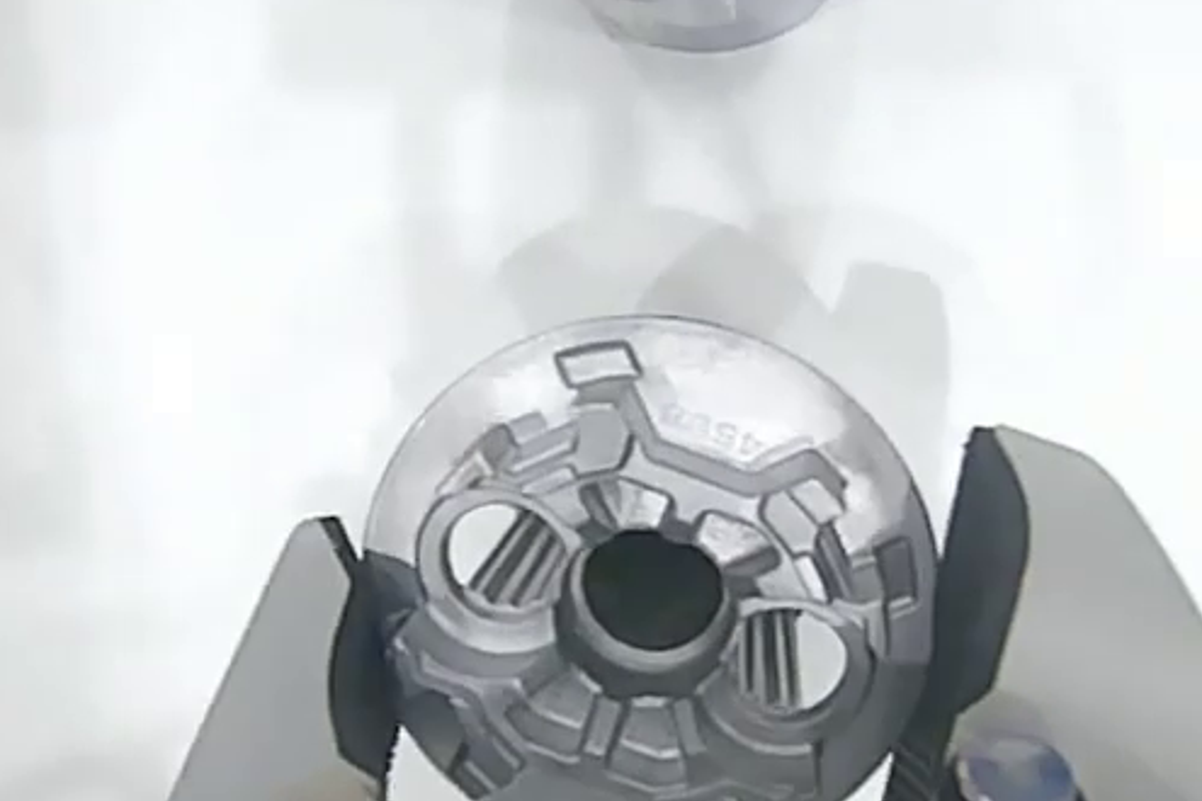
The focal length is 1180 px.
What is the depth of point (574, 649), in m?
0.110
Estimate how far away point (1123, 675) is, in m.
0.092
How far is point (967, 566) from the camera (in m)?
0.108
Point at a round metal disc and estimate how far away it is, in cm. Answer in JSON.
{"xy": [622, 600], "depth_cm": 11.4}
